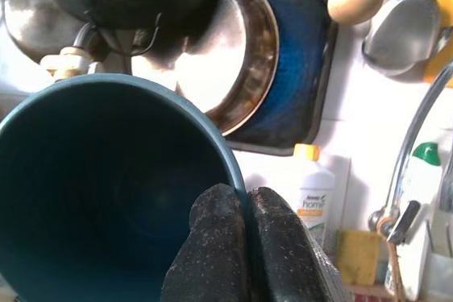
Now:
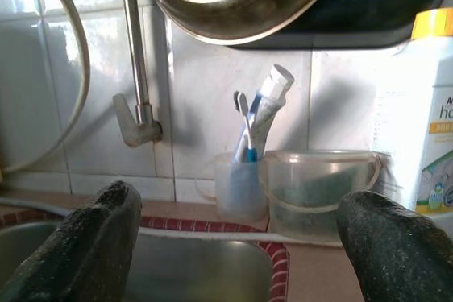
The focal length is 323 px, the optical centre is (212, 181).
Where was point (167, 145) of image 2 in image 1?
hidden
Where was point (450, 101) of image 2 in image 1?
[308, 197]
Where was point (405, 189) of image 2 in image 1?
hidden
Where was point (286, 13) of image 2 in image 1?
[221, 130]
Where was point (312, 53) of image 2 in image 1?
[240, 153]
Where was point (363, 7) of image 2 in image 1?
[268, 133]
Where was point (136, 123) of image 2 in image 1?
hidden
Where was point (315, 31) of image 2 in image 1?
[240, 142]
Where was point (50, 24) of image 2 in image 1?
hidden
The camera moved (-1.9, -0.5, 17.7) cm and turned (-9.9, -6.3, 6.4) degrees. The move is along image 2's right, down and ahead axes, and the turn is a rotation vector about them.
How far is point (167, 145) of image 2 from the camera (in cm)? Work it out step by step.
In image 1: hidden, so can't triangulate
Estimated depth ≈ 47.9 cm
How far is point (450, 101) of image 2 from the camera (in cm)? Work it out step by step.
In image 1: (308, 197)
Lens distortion: small
Without the rotation = (308, 197) rotated by (9.9, 6.3, -6.4) degrees = (347, 127)
Disparity in x = 347 − 450 = -103 px
Pixels from centre = 347 − 212 = 135 px
Depth = (focal length × move right − pixels from centre × move ahead) / disparity = (323 × (-1.9) − 135 × 17.7) / (-103) = (-613.7 − 2389.5) / (-103) = -3003.2 / (-103) = 29.2 cm
